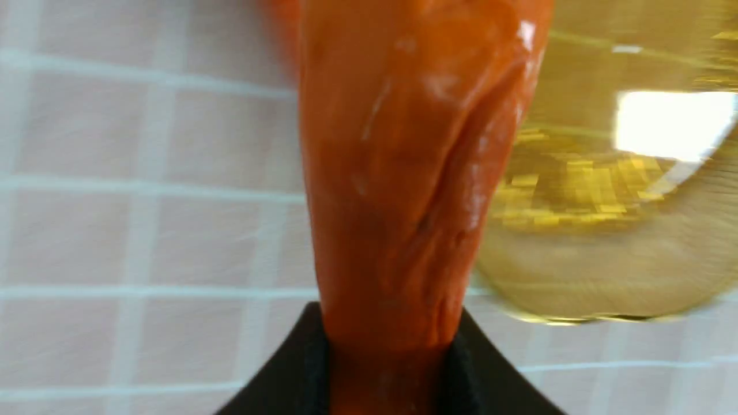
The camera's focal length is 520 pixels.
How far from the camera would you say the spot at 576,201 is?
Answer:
Roughly 10.0 inches.
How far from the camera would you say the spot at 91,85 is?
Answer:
Roughly 7.4 inches.
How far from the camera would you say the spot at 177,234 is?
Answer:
Roughly 8.1 inches.
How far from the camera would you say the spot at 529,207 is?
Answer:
Roughly 9.7 inches.
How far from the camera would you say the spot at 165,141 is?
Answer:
Roughly 7.8 inches.
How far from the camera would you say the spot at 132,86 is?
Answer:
Roughly 7.6 inches.
